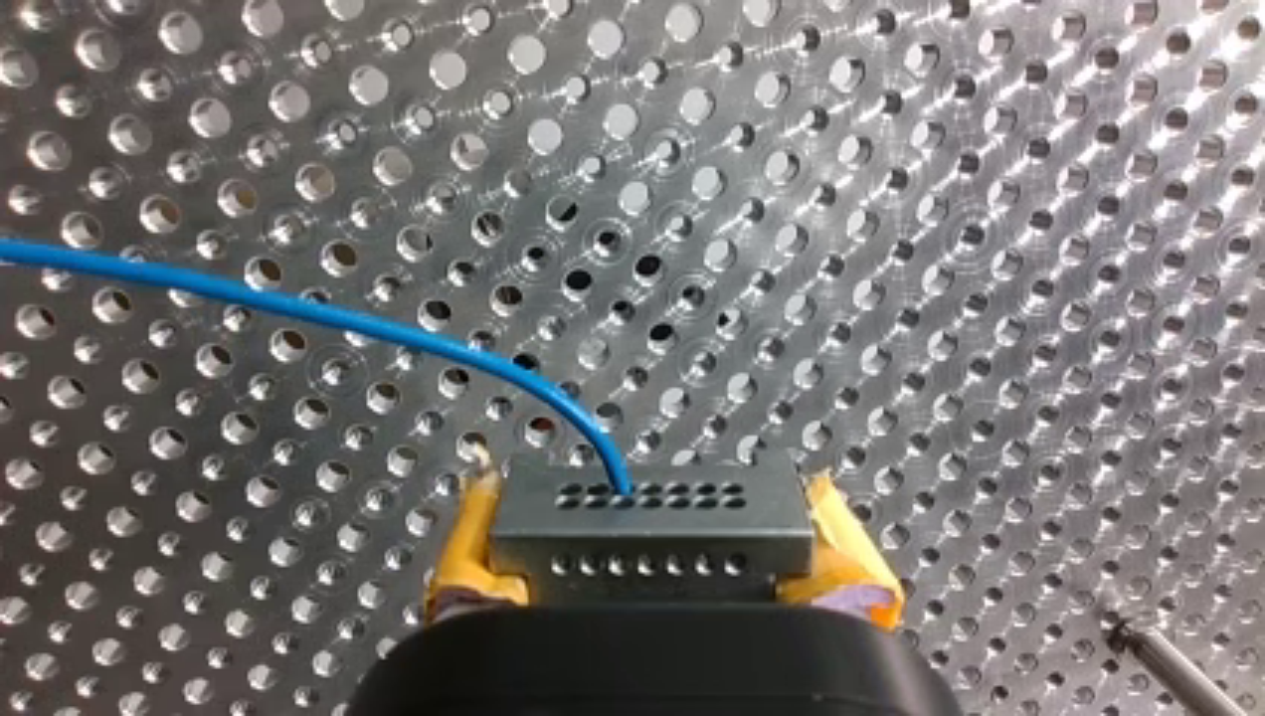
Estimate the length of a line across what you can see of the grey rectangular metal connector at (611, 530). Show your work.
Actual span ≈ 3.9 cm
Endpoints: (493, 532), (809, 528)
Span in pixels = √((809 − 493)² + (532 − 528)²) = 316 px
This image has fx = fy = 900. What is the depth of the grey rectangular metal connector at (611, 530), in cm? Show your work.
Distance from the camera = focal length × actual span / span in pixels = 900 × 3.9 / 316 = 11.1 cm
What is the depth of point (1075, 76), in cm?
24.1
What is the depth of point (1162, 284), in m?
0.264
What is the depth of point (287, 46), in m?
0.219
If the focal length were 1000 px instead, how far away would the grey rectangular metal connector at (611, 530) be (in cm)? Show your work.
Distance from the camera = focal length × actual span / span in pixels = 1000 × 3.9 / 316 = 12.3 cm
